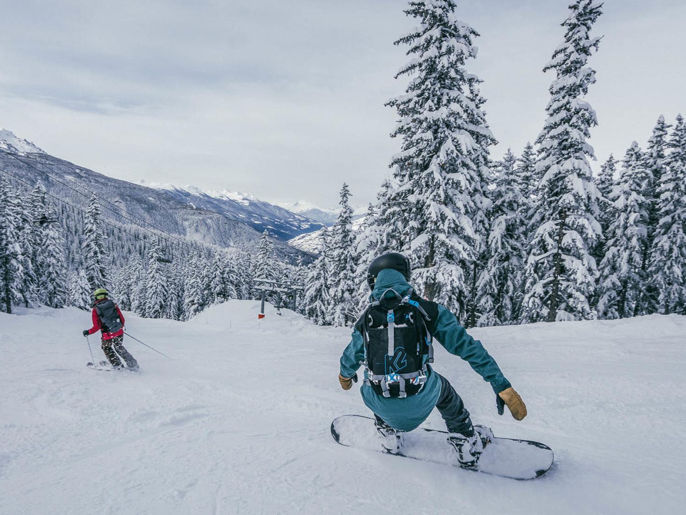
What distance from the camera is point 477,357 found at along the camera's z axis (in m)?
3.35

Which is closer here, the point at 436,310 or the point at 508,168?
the point at 436,310

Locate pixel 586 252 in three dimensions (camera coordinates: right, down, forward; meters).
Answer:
(11.16, -0.22, 18.38)

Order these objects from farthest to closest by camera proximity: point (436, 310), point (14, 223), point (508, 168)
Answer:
point (14, 223) → point (508, 168) → point (436, 310)

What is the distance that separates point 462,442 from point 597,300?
95.2 ft

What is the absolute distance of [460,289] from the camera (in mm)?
16292

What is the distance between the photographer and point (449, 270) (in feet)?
52.2

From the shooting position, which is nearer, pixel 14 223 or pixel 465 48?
pixel 465 48

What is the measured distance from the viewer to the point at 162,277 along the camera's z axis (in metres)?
53.7

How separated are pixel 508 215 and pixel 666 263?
34.2 ft

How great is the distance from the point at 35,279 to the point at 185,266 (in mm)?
39455

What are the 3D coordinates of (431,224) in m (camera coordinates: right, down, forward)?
(3.59, -1.38, 15.77)

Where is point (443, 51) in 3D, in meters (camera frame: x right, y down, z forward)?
(3.82, -8.09, 14.83)

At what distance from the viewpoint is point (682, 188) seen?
24118 mm

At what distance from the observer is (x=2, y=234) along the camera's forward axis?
27.9 metres

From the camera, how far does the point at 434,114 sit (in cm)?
1497

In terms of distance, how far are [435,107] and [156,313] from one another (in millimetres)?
51479

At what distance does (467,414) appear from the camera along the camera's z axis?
3.75 meters

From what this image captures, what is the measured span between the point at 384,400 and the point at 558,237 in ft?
60.1

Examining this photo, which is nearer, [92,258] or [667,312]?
[667,312]

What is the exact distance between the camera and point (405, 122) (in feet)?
53.5

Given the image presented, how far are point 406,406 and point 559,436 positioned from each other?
107 inches

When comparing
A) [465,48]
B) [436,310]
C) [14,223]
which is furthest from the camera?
[14,223]
